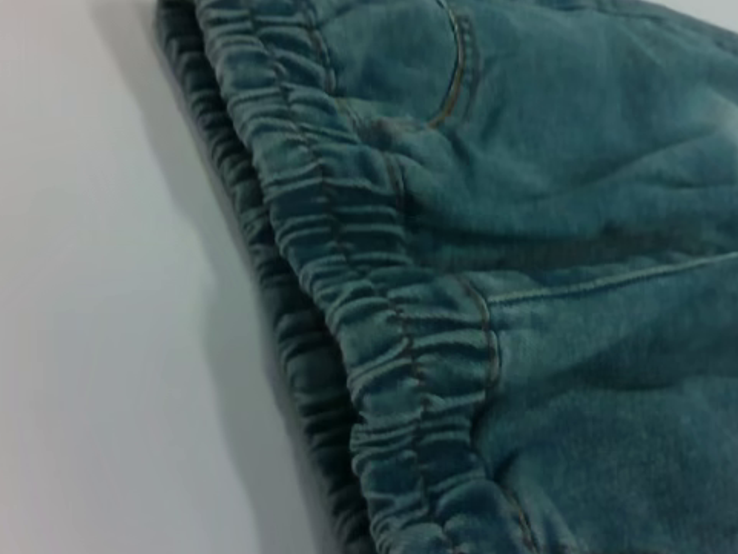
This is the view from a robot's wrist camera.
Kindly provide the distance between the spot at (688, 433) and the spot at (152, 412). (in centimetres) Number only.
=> 15.8
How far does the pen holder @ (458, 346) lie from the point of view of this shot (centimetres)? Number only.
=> Not found
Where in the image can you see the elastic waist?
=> (387, 336)
